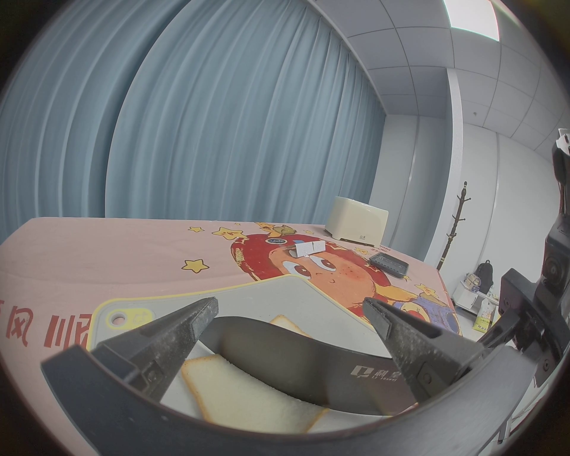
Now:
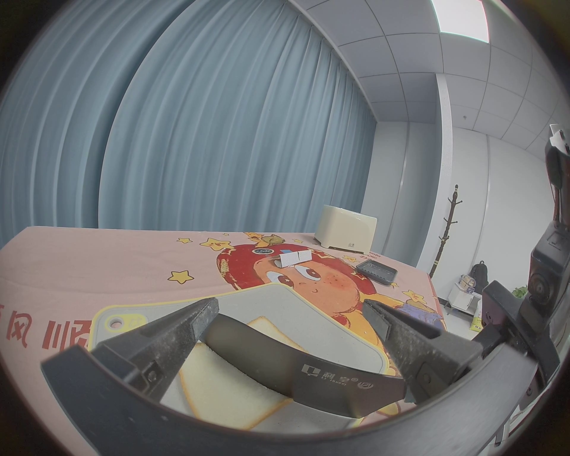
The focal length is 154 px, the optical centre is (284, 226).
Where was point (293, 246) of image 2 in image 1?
[305, 237]
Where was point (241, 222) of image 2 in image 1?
[249, 213]
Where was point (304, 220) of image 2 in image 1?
[312, 212]
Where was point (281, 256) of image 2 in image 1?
[296, 245]
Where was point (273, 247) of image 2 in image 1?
[286, 237]
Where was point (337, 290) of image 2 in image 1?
[354, 281]
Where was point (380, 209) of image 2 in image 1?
[388, 204]
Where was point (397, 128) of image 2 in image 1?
[406, 122]
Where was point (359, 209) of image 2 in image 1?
[366, 203]
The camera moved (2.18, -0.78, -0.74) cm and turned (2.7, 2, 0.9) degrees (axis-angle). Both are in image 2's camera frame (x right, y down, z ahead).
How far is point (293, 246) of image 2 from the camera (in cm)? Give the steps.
Same point in image 1: (305, 237)
Lens distortion: small
With the camera's turn undone = (305, 237) rotated by (-2.7, -2, -0.9) degrees = (300, 244)
Shift in x = 300 - 293 = 7 px, too small to triangulate
Depth ≈ 49.5 cm
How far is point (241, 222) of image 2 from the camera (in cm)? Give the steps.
Same point in image 1: (249, 213)
Lens distortion: small
With the camera's turn undone = (249, 213) rotated by (-2.7, -2, -0.9) degrees = (243, 221)
Shift in x = 243 - 241 = 2 px, too small to triangulate
Depth ≈ 107.7 cm
